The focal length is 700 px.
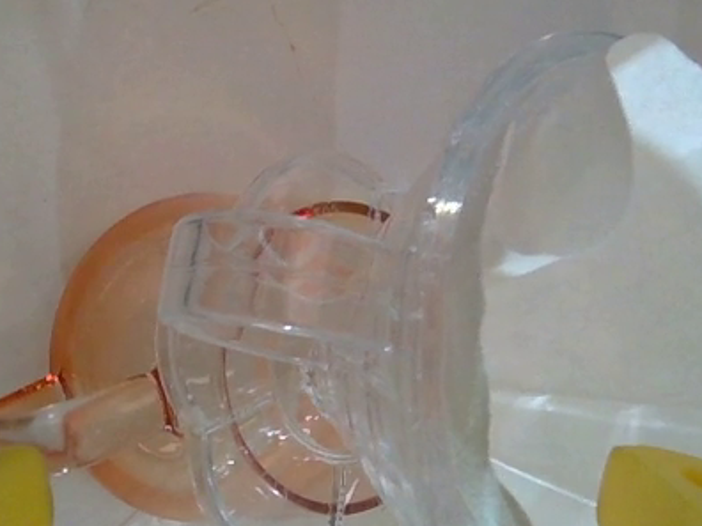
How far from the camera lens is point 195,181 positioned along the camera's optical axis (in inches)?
9.76

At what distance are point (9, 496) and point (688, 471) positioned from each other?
81 millimetres

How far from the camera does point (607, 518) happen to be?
9.8 cm

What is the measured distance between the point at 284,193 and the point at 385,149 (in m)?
0.060

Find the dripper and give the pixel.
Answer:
(456, 330)

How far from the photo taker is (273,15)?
0.911 feet

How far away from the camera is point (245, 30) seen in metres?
0.268

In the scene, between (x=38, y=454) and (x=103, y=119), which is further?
(x=103, y=119)

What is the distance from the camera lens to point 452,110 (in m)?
0.339

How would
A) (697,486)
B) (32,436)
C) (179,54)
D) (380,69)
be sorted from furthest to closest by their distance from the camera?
1. (380,69)
2. (179,54)
3. (32,436)
4. (697,486)

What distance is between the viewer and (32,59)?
0.706ft

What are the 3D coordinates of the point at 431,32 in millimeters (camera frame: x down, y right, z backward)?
(-112, 39, -336)

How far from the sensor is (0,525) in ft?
0.268

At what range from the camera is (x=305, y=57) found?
285 millimetres

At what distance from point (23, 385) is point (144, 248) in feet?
0.185

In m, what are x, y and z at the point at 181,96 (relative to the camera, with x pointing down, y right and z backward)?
(-0.061, -0.062, -0.248)

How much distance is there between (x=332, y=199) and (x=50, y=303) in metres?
0.119

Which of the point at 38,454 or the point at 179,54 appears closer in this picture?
the point at 38,454
